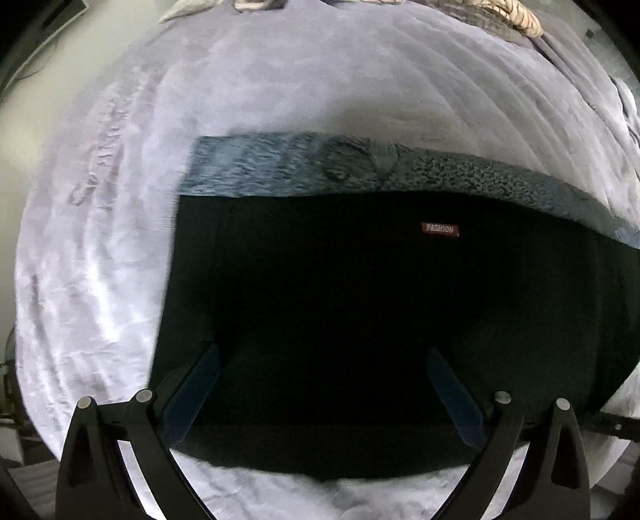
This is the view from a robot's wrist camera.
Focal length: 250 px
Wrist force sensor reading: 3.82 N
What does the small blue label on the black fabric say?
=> The label is red; it says "FASHION".
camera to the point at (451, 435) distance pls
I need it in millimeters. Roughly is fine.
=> 102
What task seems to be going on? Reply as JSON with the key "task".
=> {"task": "handling or folding a black fabric item on a bed"}
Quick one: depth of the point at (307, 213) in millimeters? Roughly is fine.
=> 126
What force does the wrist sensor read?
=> The wrist sensor reads 3.82 N.
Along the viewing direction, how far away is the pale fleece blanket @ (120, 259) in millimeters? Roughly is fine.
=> 136
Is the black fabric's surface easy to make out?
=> No, it is so dark that little of its surface detail shows.
